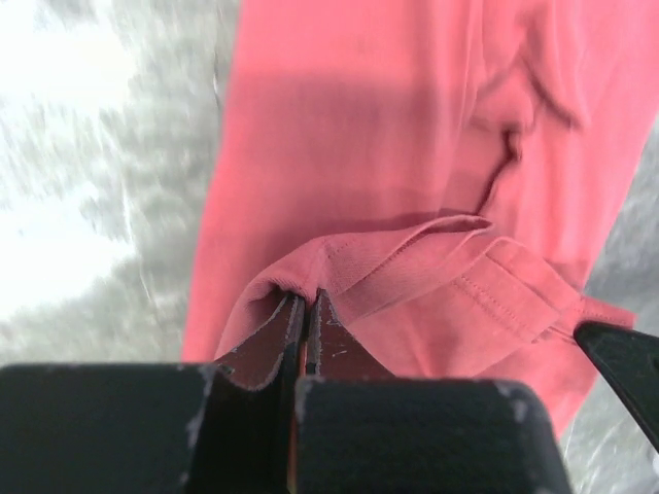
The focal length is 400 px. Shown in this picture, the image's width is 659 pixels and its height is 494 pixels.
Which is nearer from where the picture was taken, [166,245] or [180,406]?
[180,406]

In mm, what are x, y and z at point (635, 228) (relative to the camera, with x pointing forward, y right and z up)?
(279, 215, 14)

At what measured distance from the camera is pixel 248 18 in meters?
0.154

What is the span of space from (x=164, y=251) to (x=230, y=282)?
0.031 metres

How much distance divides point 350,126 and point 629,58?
0.171 meters

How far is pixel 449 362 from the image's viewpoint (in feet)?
0.716

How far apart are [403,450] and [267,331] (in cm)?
7.3

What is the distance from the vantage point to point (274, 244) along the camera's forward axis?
0.593 feet

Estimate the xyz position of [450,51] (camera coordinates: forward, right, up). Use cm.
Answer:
(17.6, 5.4, 8.7)

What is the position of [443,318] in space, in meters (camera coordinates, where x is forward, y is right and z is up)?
(0.213, 0.061, -0.036)

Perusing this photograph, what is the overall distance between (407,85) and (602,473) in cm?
41.7

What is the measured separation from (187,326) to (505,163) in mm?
182

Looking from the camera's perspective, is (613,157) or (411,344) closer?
(411,344)

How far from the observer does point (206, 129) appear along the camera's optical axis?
0.540 ft

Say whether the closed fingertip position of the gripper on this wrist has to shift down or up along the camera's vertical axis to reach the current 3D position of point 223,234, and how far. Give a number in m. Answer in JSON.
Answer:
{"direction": "up", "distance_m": 0.024}

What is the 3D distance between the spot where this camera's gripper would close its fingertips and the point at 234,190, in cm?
5.9

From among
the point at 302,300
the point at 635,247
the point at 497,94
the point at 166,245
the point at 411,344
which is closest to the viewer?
the point at 302,300

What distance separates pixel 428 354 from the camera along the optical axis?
0.220 m

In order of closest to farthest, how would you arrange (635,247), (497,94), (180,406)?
(180,406) → (497,94) → (635,247)

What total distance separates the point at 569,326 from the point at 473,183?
0.328ft

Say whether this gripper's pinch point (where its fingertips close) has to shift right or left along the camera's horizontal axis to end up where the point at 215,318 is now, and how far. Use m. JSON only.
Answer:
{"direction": "left", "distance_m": 0.046}

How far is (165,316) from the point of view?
0.605 ft

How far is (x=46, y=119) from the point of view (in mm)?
145

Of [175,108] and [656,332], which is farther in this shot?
[656,332]

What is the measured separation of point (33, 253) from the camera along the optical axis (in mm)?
158

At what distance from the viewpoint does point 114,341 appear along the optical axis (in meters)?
0.180

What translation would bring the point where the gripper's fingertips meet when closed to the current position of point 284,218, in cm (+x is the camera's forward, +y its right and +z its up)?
(2.9, -1.3, 3.1)
